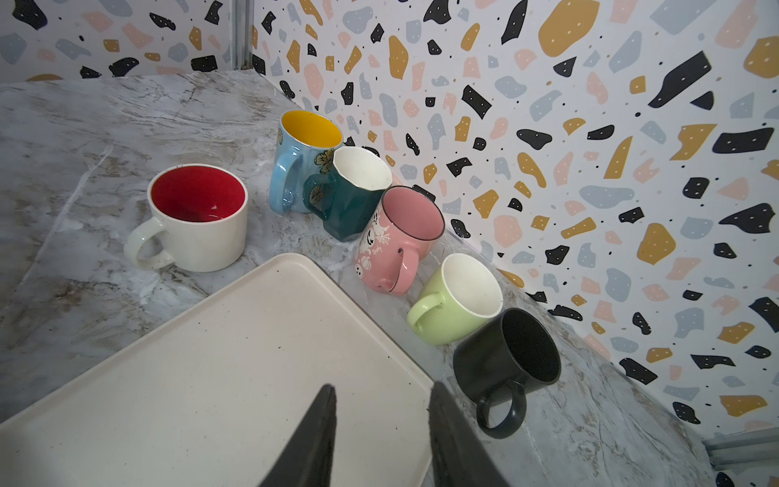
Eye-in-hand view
Input: Would the fingertips overshoot the green mug at (458,278) if the gripper advanced 380 mm? (Y/N)
Output: Y
Input: Is the red mug at (382,246) to the left or right of the black mug at (507,359) in the image?
Output: left
Input: Is the green mug at (458,278) positioned on the left of my jaws? (Y/N)
Output: N
Input: To reach the red mug at (382,246), which vertical direction in the picture must the black mug at (507,359) travel?
Output: up
